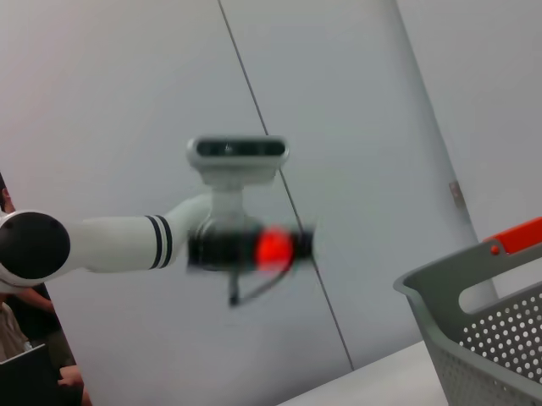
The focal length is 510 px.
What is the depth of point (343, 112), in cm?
81.8
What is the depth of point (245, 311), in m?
0.817
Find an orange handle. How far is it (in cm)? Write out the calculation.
Location: (526, 234)
Endpoints: (513, 228), (522, 249)
Size in the image = sqrt((522 - 513)^2 + (249 - 228)^2) = 23 px
Real size: about 2.3 cm
Distance from the camera = focal length * real size / size in the image = 510 * 2.3 / 23 = 51.0 cm
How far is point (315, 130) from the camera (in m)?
0.815
